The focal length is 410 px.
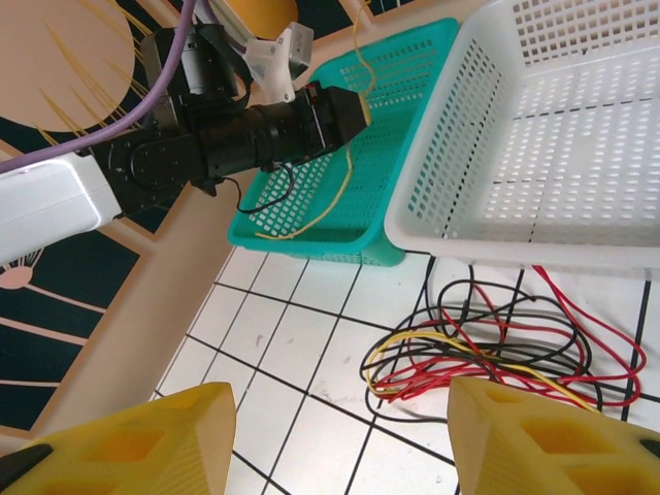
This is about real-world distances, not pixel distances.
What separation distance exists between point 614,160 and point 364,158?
338 mm

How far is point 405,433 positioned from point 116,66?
683 millimetres

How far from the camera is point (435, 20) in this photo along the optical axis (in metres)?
0.587

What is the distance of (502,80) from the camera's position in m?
0.512

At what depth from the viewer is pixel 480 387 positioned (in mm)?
82

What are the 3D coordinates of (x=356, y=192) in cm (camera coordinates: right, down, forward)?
(4.0, -8.9, 61.0)

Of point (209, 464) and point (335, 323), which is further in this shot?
point (335, 323)

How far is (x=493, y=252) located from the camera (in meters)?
0.313

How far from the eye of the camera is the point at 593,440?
65mm

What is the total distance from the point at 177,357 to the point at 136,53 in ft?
1.674

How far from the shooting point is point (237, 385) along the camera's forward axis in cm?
55.5

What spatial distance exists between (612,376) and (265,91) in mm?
404

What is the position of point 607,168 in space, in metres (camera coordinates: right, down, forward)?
(0.274, -0.082, 0.398)

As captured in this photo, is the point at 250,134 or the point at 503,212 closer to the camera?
the point at 250,134

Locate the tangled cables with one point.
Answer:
(485, 352)

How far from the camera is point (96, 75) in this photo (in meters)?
0.633

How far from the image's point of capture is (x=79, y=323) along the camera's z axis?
643 mm
